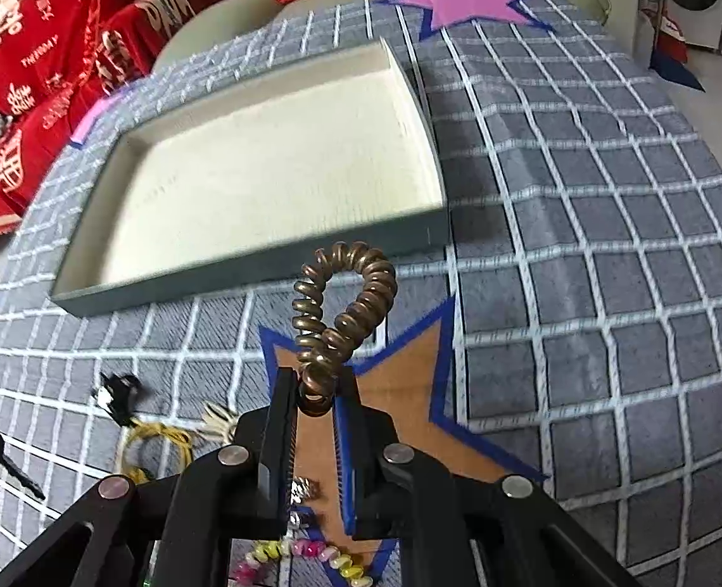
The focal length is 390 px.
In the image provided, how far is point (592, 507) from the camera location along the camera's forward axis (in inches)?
5.13

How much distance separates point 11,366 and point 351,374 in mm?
354

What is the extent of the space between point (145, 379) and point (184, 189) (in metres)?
0.16

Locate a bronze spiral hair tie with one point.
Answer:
(344,306)

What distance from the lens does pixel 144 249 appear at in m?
0.27

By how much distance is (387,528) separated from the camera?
6.8 centimetres

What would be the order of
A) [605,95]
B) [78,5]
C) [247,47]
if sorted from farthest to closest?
[78,5] → [247,47] → [605,95]

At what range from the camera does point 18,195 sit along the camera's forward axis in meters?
1.06

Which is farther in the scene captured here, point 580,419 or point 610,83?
point 610,83

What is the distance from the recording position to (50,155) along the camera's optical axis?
96.2 centimetres

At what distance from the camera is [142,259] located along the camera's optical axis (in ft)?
0.86

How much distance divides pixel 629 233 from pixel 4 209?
191.2 cm

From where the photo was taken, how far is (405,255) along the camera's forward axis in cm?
21.4

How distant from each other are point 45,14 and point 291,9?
1.30 m

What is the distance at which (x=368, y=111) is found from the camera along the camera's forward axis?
28.3cm

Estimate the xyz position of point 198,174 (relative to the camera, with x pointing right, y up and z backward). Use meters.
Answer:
(-0.134, 0.100, -0.295)

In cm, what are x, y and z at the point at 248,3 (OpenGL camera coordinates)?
(-26.2, 74.2, -76.2)

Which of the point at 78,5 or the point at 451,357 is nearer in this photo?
the point at 451,357
